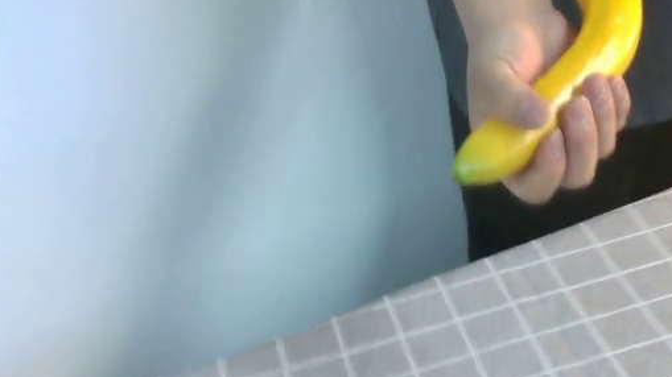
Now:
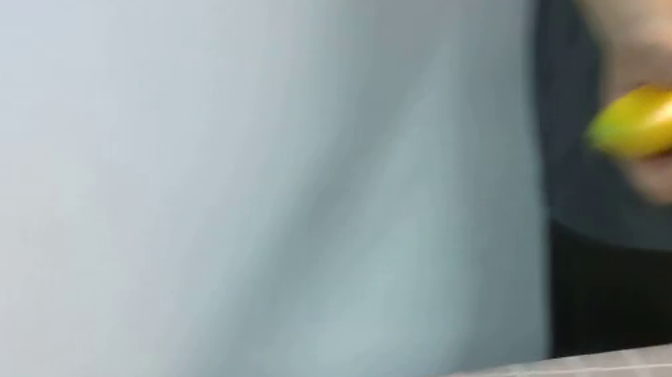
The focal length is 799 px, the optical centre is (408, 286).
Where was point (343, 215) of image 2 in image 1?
[247, 133]
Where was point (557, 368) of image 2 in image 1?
[475, 275]
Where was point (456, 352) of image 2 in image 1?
[381, 230]
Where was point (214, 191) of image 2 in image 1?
[112, 140]
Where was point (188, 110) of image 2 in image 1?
[64, 69]
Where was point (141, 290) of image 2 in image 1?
[66, 245]
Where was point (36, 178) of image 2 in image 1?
out of view
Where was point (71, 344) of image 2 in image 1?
[12, 306]
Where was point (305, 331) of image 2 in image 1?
[234, 244]
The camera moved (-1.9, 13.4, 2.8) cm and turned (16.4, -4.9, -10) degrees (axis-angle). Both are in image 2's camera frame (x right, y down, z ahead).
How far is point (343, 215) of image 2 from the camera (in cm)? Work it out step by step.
Match in image 1: (247, 133)
Lens distortion: small
Corrected for the turn = (247, 133) rotated by (-16.4, 4.9, 10) degrees = (328, 344)
Shift in y = 344 - 215 = 129 px
Pixels from centre = 344 - 286 = 58 px
Depth = (focal length * move down - pixels from centre * move ahead) / shift = (799 * 13.4 - 58 * 2.8) / 129 = (10706.6 - 162.4) / 129 = 10544.2 / 129 = 81.7 cm
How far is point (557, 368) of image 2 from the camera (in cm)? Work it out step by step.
Match in image 1: (475, 275)
Lens distortion: small
Corrected for the turn = (475, 275) rotated by (-16.4, 4.9, 10) degrees = (529, 528)
Shift in y = 528 - 368 = 160 px
Pixels from centre = 528 - 286 = 242 px
Depth = (focal length * move down - pixels from centre * move ahead) / shift = (799 * 13.4 - 242 * 2.8) / 160 = (10706.6 - 677.6) / 160 = 10029 / 160 = 62.7 cm
